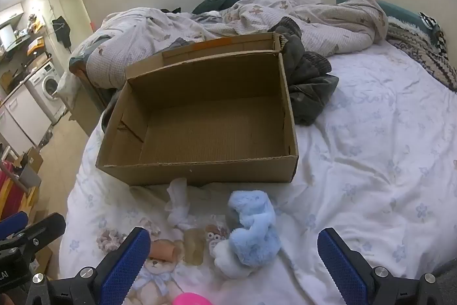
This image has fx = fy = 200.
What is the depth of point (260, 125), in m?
0.341
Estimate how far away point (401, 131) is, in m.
0.291
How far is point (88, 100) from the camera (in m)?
0.735
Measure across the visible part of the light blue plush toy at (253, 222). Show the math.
Actual span ≈ 7.9 cm
Endpoints: (253, 190), (255, 267)
Apparent span = √((255 − 253)² + (267 − 190)²) = 77 px
